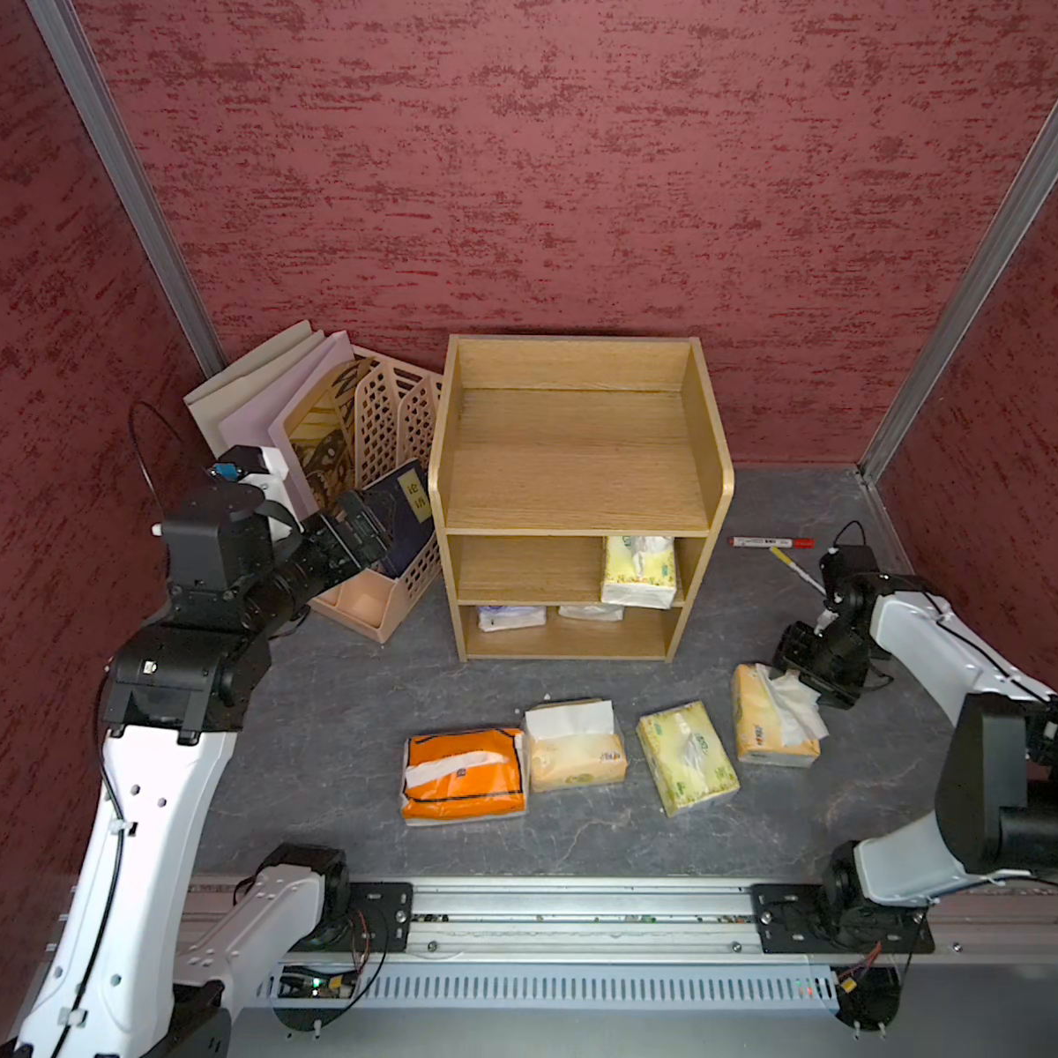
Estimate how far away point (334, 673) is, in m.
0.960
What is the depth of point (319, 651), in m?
0.984
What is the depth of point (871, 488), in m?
1.275
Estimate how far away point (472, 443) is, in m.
0.806
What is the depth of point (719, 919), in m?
0.769
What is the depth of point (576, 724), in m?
0.844
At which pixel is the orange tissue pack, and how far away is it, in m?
(472, 773), 0.790 m
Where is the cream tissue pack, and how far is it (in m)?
(577, 744), 0.838 m
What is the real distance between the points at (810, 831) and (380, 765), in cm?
57.5
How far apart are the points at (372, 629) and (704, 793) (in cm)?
51.7
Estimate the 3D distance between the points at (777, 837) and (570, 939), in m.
0.292
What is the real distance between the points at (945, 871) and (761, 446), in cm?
84.5
